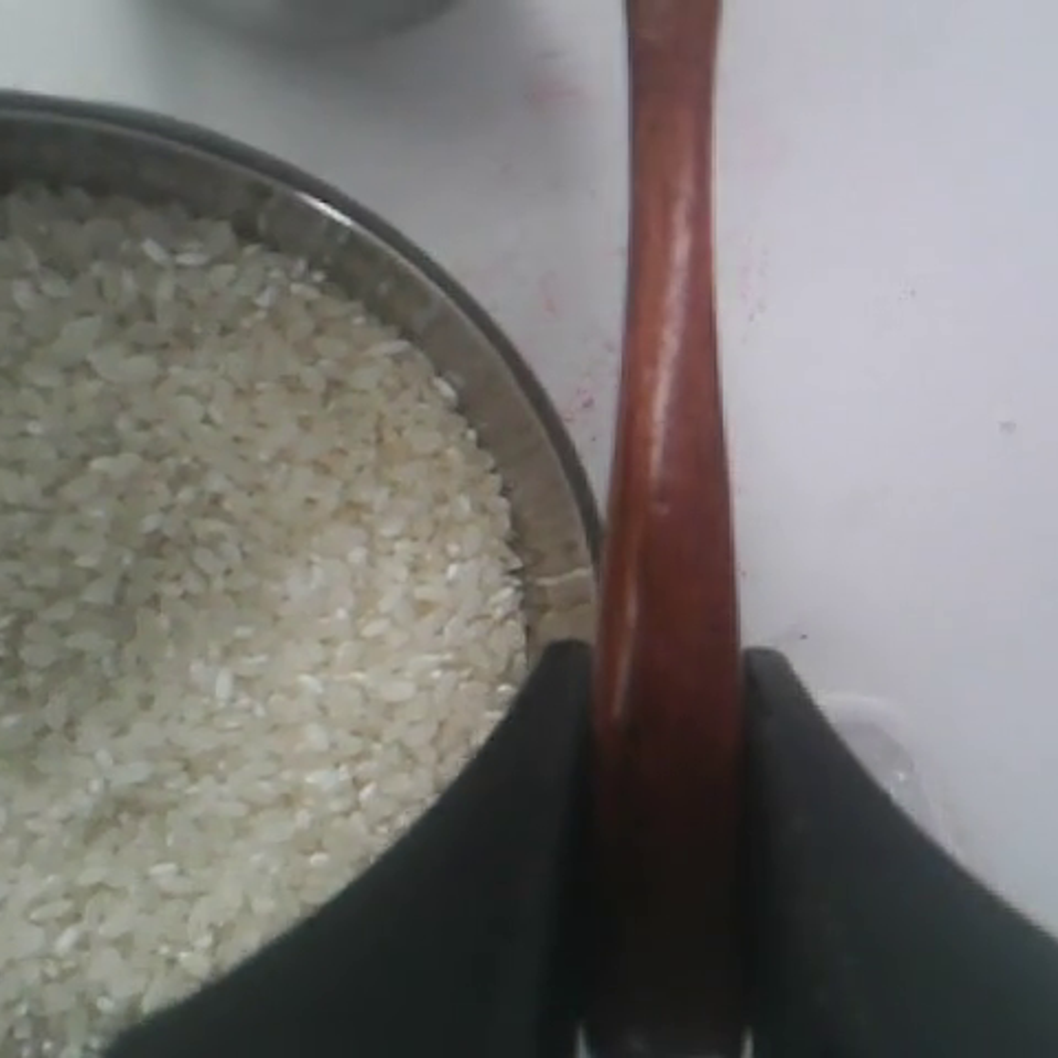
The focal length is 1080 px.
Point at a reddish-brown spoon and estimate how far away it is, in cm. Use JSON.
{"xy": [666, 997], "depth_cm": 8.7}
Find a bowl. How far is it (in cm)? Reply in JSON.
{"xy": [100, 148], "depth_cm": 13.0}
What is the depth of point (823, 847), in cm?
7.9
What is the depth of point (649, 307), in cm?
9.9
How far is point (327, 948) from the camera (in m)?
0.065
